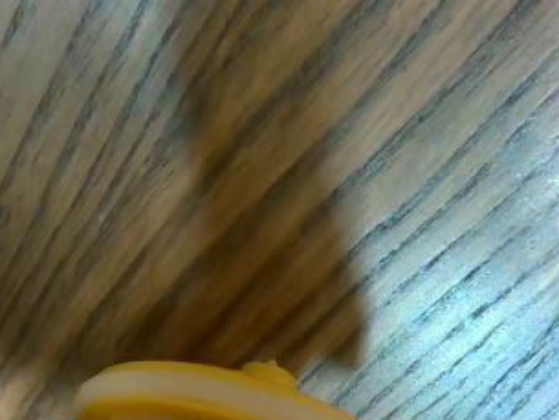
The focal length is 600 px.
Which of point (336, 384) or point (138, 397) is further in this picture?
point (336, 384)

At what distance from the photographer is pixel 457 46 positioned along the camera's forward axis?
91 millimetres

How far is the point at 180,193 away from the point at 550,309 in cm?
6.8

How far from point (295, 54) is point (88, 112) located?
32mm

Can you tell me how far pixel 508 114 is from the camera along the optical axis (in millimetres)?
95

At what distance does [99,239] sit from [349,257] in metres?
0.042

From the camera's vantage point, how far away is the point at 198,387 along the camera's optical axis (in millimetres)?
69

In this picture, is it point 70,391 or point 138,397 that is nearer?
point 138,397

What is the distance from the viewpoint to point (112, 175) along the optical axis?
94 mm

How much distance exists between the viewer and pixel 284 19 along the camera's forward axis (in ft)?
0.286

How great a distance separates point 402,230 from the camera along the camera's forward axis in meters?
0.100

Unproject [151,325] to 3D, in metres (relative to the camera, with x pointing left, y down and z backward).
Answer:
(0.023, 0.021, -0.104)

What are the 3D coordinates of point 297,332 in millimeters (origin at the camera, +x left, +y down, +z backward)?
(-3, 22, -106)

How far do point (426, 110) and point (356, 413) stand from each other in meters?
0.058

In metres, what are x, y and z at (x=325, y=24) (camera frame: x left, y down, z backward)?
(-0.006, -0.027, -0.088)

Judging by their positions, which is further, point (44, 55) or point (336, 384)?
point (336, 384)

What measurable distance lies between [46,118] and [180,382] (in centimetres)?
4.7

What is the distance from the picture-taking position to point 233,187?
3.77 inches

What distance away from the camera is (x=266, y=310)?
10.4 cm

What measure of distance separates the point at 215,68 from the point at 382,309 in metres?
0.050

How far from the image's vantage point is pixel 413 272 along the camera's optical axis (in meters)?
0.103
